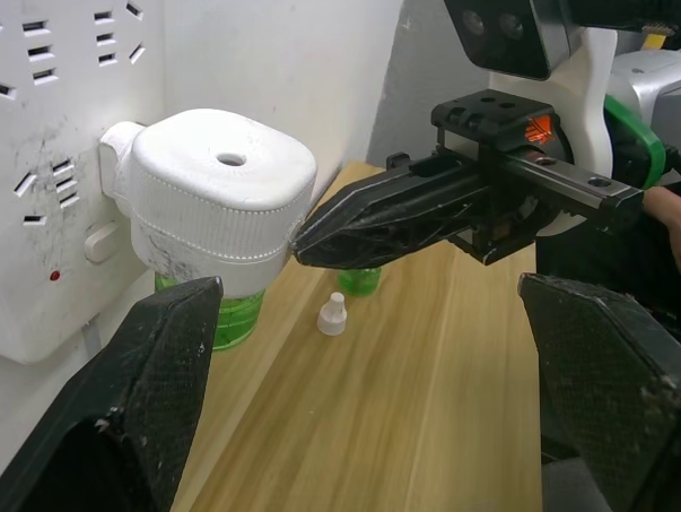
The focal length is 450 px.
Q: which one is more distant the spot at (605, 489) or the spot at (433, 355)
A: The spot at (433, 355)
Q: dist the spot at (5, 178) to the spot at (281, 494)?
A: 0.265 m
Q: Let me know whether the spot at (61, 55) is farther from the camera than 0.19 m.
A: No
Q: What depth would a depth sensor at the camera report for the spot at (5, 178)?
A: 0.133 m
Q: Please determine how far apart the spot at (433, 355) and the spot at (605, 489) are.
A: 0.355 m
